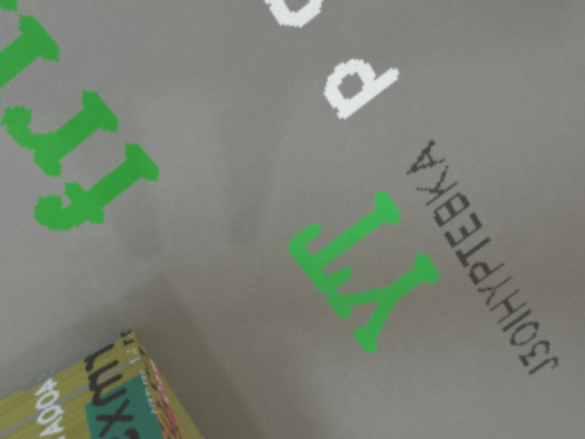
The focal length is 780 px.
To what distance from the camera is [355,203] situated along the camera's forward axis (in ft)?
0.587

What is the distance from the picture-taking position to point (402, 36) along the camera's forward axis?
0.166m

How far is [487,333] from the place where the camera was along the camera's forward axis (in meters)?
0.210

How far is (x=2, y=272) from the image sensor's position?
0.511 ft

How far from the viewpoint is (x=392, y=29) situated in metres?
0.165

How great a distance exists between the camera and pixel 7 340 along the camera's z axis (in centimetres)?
16.2

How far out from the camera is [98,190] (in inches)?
6.14

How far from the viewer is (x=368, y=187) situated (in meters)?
0.178
